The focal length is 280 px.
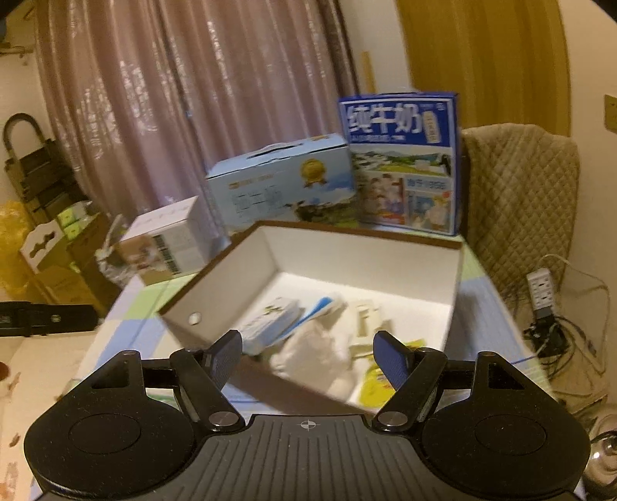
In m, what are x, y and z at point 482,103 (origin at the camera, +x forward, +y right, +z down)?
(0.489, 0.396, -0.370)

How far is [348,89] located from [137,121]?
1.071 m

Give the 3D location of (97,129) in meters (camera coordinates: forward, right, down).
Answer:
(1.168, -1.185, -0.772)

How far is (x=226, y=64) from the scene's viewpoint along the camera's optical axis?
3.413ft

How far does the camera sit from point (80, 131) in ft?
3.827

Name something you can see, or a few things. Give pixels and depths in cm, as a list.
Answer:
- brown box (455, 270): 35.5 cm
- power strip (542, 289): 61.6 cm
- quilted chair cover (521, 193): 55.0 cm

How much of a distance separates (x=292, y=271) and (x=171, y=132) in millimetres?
1175

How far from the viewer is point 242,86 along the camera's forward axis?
111.9 cm

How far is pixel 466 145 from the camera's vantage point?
1.647 feet

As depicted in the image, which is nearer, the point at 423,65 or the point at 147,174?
the point at 423,65

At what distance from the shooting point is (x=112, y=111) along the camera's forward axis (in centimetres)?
111.6

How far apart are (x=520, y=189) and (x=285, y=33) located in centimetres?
110.9

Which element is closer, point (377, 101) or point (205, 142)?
point (377, 101)

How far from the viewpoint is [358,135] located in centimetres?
51.3

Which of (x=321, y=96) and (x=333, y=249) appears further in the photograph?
(x=321, y=96)

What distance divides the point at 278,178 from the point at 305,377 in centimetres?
35.0

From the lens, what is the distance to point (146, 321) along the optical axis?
1.667 feet

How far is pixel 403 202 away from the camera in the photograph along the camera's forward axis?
0.548 meters
